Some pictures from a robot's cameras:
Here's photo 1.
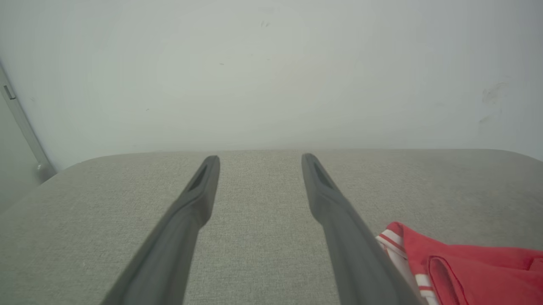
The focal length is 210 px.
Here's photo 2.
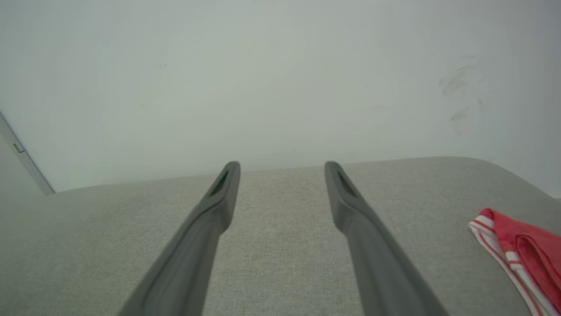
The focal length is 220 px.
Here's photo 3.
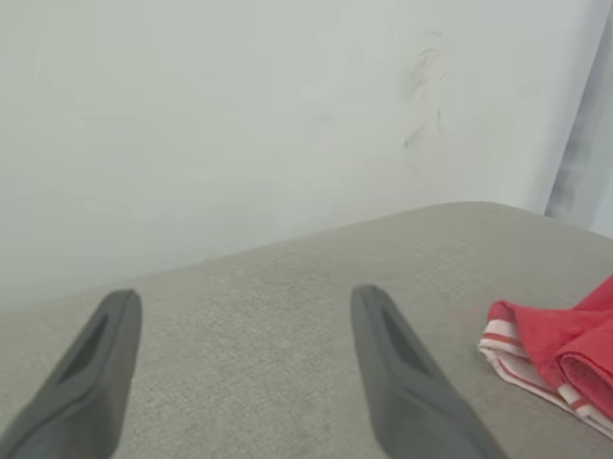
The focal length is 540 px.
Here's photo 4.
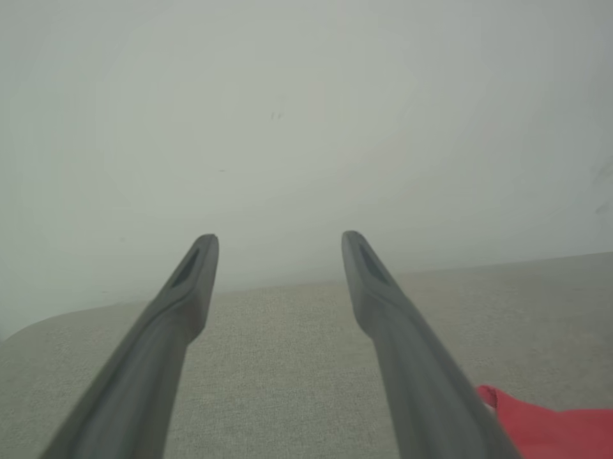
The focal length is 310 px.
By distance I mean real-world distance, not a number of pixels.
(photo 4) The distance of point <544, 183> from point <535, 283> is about 0.342 m.
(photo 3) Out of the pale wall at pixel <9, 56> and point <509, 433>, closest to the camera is point <509, 433>.
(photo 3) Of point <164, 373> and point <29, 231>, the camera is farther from point <29, 231>.
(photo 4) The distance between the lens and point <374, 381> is 0.299 m.
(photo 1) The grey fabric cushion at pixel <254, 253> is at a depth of 0.223 m.
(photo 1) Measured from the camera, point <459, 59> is 0.571 m away.
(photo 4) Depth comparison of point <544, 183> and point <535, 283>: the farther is point <544, 183>.
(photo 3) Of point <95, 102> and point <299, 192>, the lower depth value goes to point <95, 102>.
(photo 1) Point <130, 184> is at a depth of 0.328 m.
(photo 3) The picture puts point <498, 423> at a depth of 0.261 m.
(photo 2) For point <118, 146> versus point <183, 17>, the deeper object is point <118, 146>.
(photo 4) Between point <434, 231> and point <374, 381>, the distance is 0.455 m.
